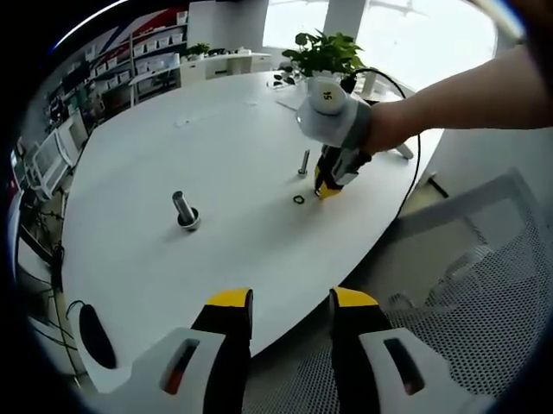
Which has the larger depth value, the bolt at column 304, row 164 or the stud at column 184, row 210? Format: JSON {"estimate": "bolt"}
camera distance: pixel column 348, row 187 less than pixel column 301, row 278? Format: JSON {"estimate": false}
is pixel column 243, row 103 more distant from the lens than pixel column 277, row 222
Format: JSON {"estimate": true}
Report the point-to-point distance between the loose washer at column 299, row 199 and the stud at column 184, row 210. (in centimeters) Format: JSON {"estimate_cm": 19.1}
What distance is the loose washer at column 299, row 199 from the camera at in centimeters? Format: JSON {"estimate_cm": 32.2}
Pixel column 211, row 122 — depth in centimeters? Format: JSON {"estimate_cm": 47.4}
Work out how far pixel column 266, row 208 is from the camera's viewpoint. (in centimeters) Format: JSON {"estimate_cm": 30.2}
